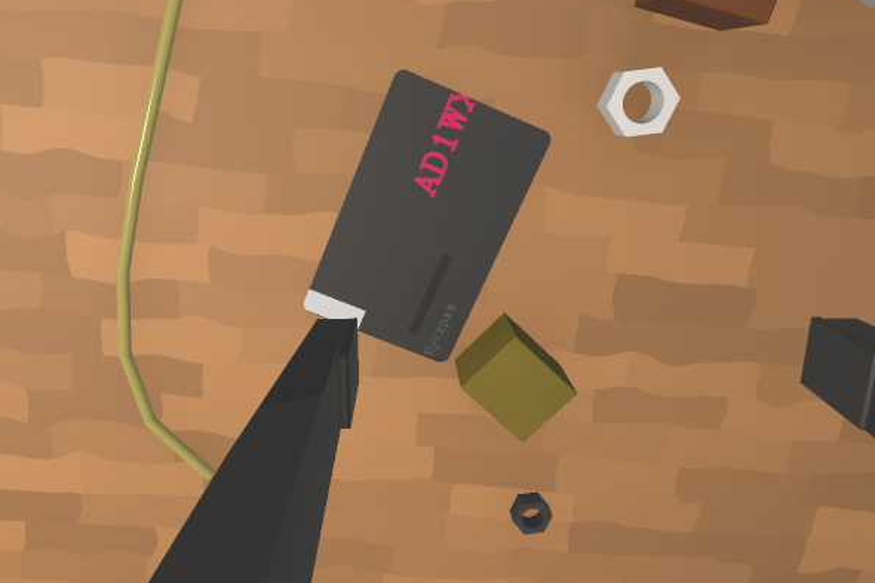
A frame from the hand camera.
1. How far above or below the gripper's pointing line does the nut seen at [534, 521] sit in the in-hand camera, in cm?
10.7 centimeters down
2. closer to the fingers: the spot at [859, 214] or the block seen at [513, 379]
The block seen at [513, 379]
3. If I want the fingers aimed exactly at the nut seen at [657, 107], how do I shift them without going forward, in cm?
4.1 centimeters to the right, 4.4 centimeters up
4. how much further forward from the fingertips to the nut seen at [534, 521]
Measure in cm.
Approximately 8.9 centimeters
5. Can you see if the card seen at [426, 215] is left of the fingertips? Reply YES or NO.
YES
